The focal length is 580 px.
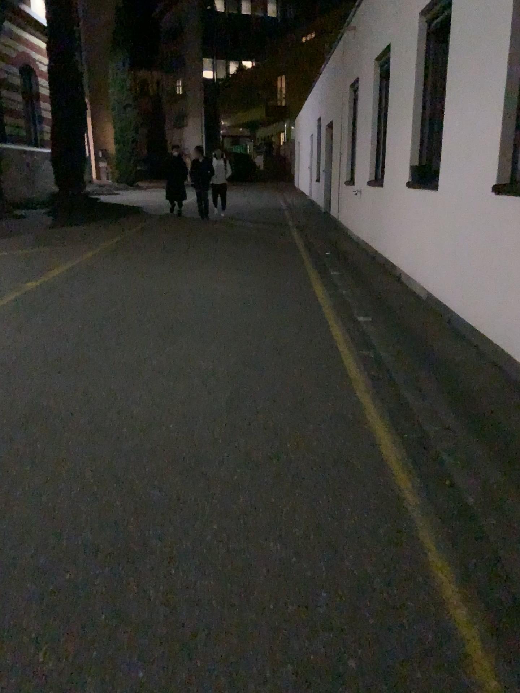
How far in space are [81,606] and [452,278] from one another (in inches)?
150

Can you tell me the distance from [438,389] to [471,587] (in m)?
1.73

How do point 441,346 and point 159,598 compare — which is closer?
point 159,598

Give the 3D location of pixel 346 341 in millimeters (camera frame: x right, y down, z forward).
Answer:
(701, 18, 4609)

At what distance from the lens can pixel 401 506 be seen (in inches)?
97.0

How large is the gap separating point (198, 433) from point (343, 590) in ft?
4.38

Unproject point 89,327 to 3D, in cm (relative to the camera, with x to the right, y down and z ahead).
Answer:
(-145, -10, 493)

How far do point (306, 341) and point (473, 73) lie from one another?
7.44 feet

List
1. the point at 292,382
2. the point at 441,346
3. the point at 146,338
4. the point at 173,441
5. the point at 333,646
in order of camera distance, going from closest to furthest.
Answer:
the point at 333,646 < the point at 173,441 < the point at 292,382 < the point at 441,346 < the point at 146,338

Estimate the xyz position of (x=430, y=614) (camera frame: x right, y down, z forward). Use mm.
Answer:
(561, 900, 1883)

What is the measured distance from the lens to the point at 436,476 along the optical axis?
2.69 meters

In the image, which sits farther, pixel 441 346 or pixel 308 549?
pixel 441 346

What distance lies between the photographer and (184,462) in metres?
2.80

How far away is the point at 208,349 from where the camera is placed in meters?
4.43

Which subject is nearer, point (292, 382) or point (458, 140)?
point (292, 382)

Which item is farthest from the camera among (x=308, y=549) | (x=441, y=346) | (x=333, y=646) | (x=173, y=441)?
(x=441, y=346)

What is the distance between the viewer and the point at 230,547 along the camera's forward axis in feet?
7.21

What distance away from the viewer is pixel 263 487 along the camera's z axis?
2.61 meters

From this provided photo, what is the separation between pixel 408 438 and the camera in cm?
307

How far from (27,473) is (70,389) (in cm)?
101

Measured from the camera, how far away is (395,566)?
2.11 meters

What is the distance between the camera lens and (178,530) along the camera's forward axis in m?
2.29

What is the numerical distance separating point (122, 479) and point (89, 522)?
341mm
